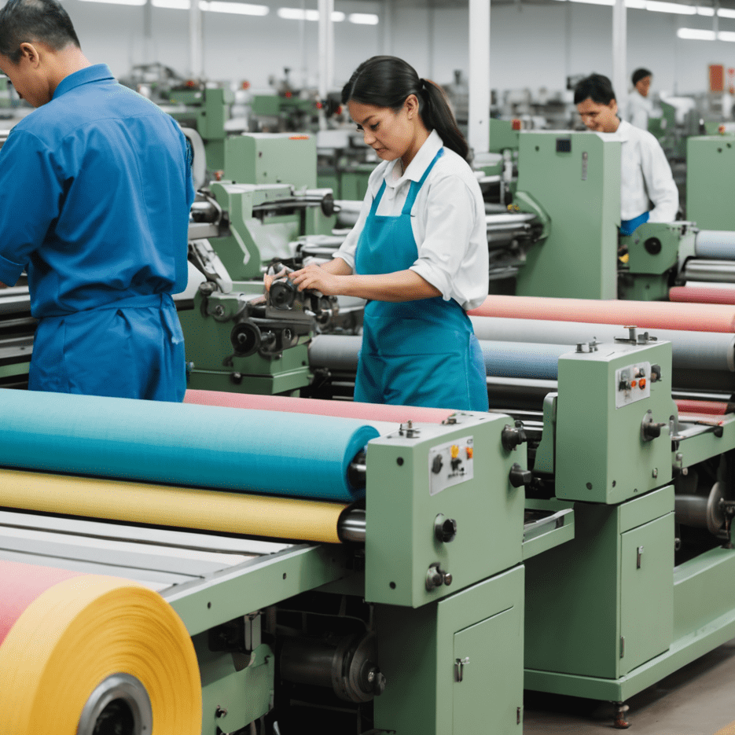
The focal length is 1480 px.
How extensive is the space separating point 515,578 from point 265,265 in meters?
2.30

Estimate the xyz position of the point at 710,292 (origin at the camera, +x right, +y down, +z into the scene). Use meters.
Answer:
(1.21, -0.26, 5.23)

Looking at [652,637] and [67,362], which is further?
[652,637]

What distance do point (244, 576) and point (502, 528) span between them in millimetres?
728

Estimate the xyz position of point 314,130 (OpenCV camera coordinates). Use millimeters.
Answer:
(-459, -2033, 12614)

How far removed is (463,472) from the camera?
2.66m

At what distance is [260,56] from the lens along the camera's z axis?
67.0ft

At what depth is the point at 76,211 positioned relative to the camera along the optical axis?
2851 mm

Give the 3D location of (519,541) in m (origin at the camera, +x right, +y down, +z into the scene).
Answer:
(0.30, 0.35, 2.99)

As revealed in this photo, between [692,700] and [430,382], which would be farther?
[692,700]

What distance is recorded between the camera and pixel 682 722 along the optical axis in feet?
12.4

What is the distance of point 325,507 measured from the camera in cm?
254

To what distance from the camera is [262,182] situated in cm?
651

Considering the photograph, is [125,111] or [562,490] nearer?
[125,111]

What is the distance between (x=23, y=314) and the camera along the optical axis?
3315 mm

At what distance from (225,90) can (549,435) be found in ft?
26.3

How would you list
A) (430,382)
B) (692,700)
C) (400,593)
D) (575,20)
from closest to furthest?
1. (400,593)
2. (430,382)
3. (692,700)
4. (575,20)

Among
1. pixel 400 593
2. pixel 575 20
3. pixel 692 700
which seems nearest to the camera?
pixel 400 593

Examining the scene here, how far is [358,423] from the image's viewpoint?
2.58 m

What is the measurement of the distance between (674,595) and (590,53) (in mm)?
18433

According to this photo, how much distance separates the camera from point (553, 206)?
5356mm

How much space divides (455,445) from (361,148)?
9.80m

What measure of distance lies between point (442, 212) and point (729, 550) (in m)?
1.69
